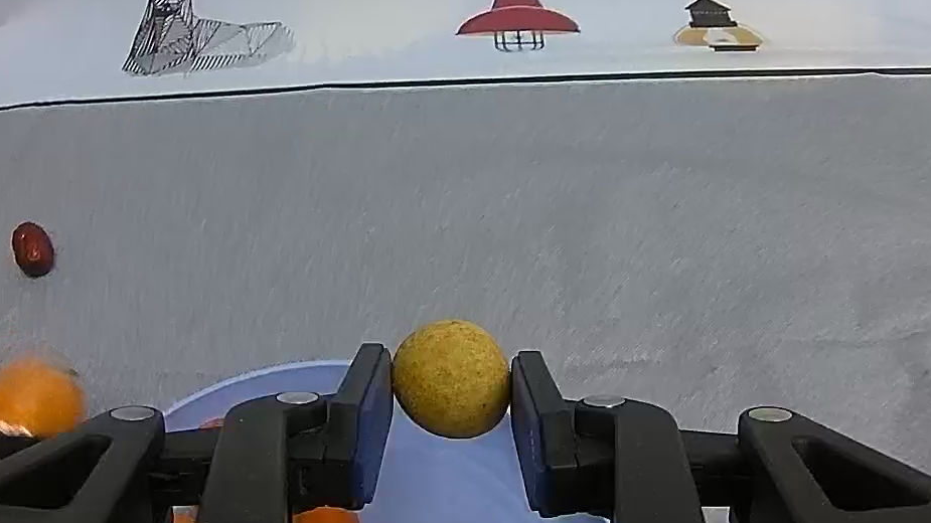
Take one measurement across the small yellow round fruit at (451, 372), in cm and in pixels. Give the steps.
Physical size ~ 2.2 cm
Endpoints: (451, 320), (451, 438)
Apparent size = 438 - 320 = 118 px
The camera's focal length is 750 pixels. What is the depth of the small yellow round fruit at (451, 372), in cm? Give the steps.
Distance from the camera = focal length * physical size / apparent size = 750 * 2.2 / 118 = 14.0 cm
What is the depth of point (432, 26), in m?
0.50
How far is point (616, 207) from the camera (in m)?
0.37
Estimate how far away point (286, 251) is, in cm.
35.8
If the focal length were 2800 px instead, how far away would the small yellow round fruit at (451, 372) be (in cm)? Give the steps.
Distance from the camera = focal length * physical size / apparent size = 2800 * 2.2 / 118 = 52.2 cm
